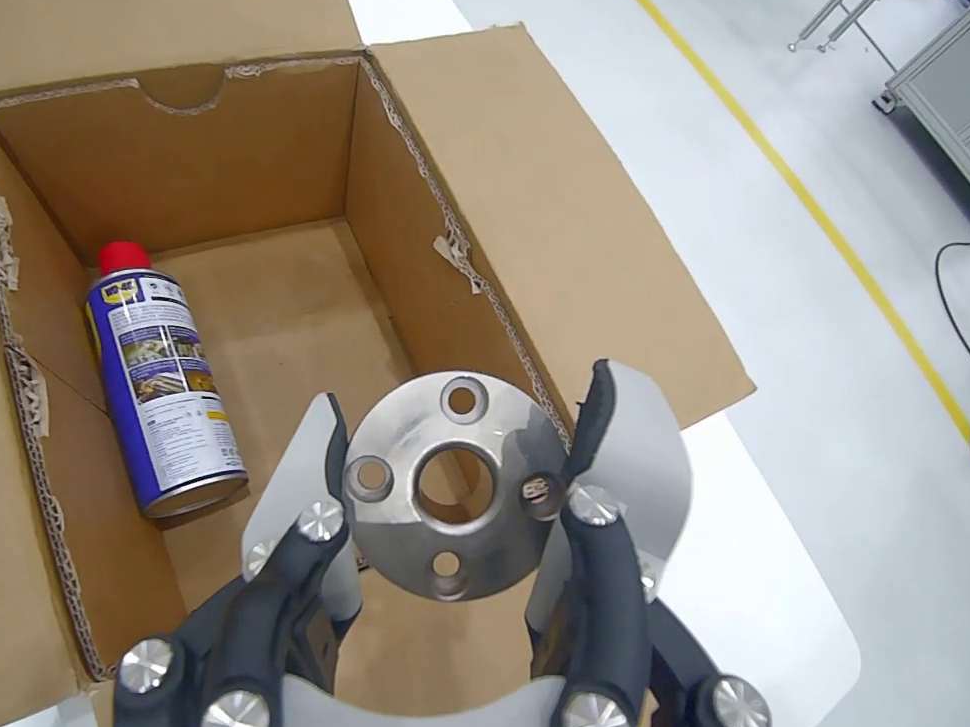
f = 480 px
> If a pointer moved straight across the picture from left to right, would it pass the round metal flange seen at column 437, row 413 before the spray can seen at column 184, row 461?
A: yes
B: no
B
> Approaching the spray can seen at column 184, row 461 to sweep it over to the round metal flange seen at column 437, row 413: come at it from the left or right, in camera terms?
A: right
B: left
B
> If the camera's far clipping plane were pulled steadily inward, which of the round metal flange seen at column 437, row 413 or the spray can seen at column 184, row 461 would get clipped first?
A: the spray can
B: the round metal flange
A
